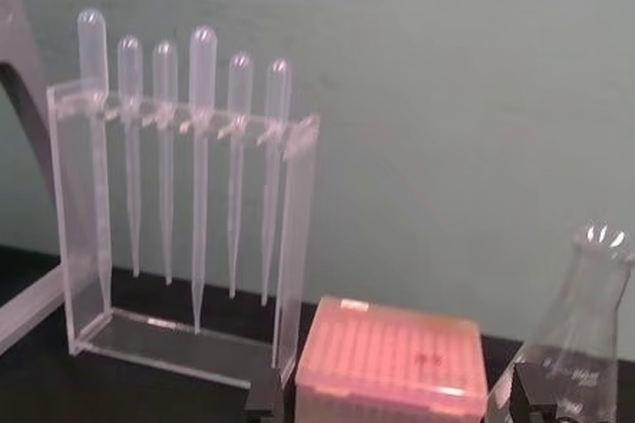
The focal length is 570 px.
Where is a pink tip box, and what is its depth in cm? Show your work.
Location: (392, 379)
Endpoints: (300, 362), (487, 395)
Span in pixels = sqrt((487 - 300)^2 + (395 - 362)^2) = 190 px
True span: about 11.4 cm
Depth = focal length * true span / span in pixels = 570 * 11.4 / 190 = 34.2 cm
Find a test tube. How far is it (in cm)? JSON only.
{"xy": [204, 42], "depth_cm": 31.0}
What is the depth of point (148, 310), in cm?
45.6
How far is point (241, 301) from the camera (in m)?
0.487
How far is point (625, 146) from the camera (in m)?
0.716
